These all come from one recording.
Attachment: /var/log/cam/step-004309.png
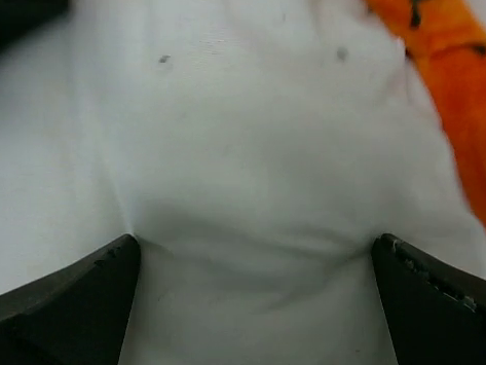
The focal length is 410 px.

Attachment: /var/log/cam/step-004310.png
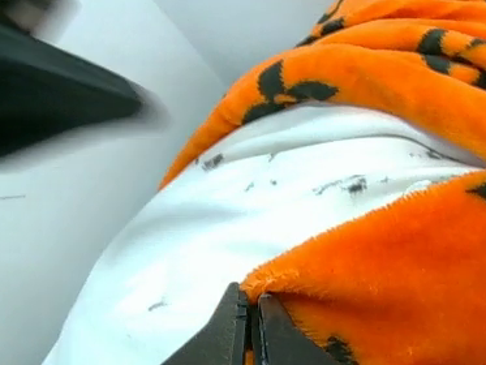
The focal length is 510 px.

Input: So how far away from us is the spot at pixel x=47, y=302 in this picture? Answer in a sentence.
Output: The z-distance from the camera to the spot at pixel x=47, y=302 is 32.6 inches.
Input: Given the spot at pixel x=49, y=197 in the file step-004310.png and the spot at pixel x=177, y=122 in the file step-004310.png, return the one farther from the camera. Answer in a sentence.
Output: Of the spot at pixel x=49, y=197 in the file step-004310.png and the spot at pixel x=177, y=122 in the file step-004310.png, the more distant from the viewpoint is the spot at pixel x=177, y=122 in the file step-004310.png.
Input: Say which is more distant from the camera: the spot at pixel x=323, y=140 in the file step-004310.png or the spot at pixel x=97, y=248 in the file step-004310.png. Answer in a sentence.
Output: Of the spot at pixel x=323, y=140 in the file step-004310.png and the spot at pixel x=97, y=248 in the file step-004310.png, the camera is farther from the spot at pixel x=97, y=248 in the file step-004310.png.
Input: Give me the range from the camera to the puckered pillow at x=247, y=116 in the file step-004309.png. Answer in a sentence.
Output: The estimated depth of the puckered pillow at x=247, y=116 in the file step-004309.png from the camera is 5.5 inches.
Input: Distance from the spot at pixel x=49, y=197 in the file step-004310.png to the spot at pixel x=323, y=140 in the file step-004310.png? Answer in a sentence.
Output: The vector from the spot at pixel x=323, y=140 in the file step-004310.png to the spot at pixel x=49, y=197 in the file step-004310.png has a length of 26.8 inches.
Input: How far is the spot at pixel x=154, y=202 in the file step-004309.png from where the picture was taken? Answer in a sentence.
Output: The z-distance from the camera to the spot at pixel x=154, y=202 in the file step-004309.png is 5.6 inches.
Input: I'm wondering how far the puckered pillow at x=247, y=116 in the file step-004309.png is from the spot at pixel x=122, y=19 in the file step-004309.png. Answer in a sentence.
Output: The spot at pixel x=122, y=19 in the file step-004309.png and the puckered pillow at x=247, y=116 in the file step-004309.png sit about 2.4 inches from each other.
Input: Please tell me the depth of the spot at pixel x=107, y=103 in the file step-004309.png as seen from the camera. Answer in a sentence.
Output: The spot at pixel x=107, y=103 in the file step-004309.png sits 6.0 inches from the camera.
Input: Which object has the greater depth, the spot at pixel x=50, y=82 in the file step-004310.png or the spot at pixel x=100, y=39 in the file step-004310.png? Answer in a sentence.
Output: Of the spot at pixel x=50, y=82 in the file step-004310.png and the spot at pixel x=100, y=39 in the file step-004310.png, the more distant from the viewpoint is the spot at pixel x=100, y=39 in the file step-004310.png.
